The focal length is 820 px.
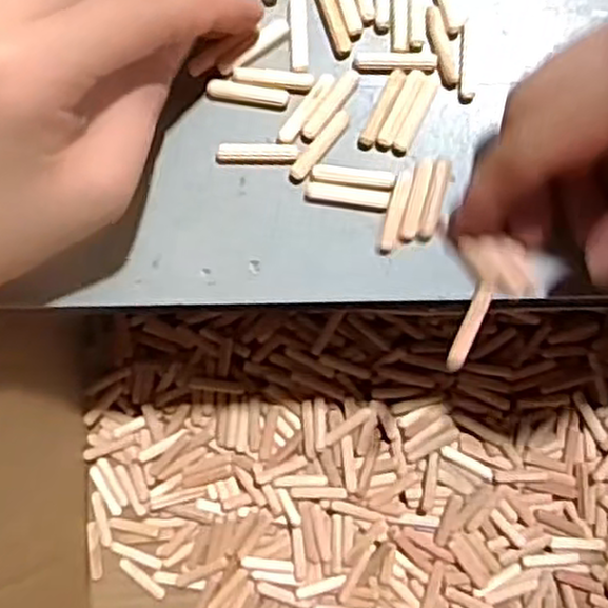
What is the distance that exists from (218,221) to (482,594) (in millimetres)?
259

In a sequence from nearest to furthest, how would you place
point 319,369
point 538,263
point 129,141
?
point 129,141 → point 538,263 → point 319,369

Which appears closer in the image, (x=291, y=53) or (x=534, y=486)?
(x=291, y=53)

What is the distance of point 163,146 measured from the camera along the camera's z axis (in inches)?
11.87

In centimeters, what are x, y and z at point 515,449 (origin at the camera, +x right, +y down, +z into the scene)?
(11.1, 7.6, 43.0)

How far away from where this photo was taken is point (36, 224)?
0.823 feet

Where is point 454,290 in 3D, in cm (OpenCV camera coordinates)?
(5.5, -0.5, 29.5)

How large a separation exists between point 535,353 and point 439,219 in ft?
0.570

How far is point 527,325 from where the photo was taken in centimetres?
43.9

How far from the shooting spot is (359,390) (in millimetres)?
432

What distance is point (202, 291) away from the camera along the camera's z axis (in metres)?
0.300

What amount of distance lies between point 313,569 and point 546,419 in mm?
147

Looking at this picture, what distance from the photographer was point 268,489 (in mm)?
432

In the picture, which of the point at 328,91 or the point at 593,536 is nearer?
the point at 328,91

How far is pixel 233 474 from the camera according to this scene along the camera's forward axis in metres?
0.436

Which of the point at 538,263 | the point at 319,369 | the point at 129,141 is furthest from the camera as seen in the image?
the point at 319,369

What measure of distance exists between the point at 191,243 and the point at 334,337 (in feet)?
0.489

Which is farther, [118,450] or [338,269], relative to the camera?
[118,450]

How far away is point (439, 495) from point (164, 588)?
6.12 inches

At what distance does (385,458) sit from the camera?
431mm

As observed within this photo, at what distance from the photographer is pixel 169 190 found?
30.1 centimetres

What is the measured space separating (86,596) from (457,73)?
0.335 meters

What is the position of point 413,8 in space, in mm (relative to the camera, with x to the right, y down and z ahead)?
(40, -108, 293)
